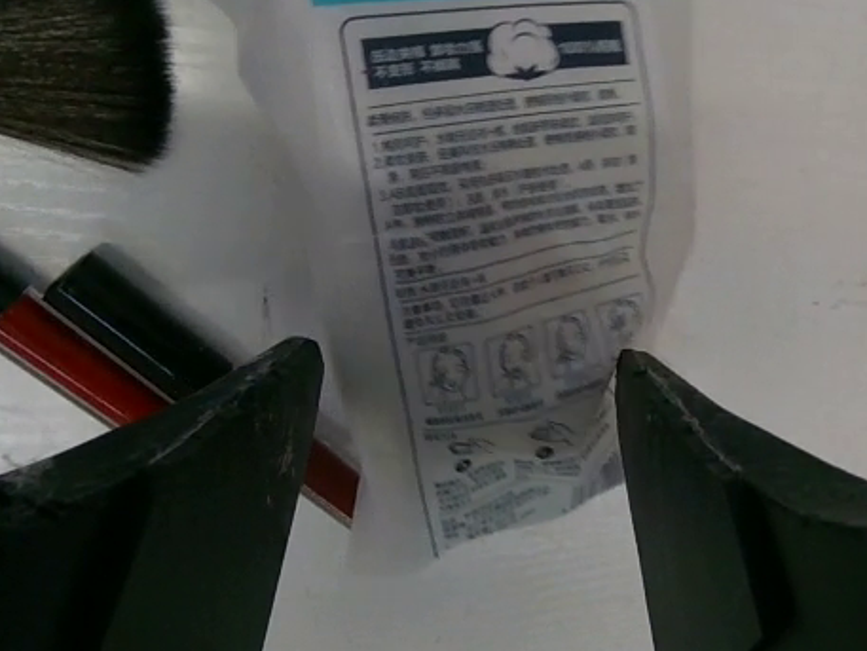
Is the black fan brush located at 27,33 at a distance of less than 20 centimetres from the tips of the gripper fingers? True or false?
true
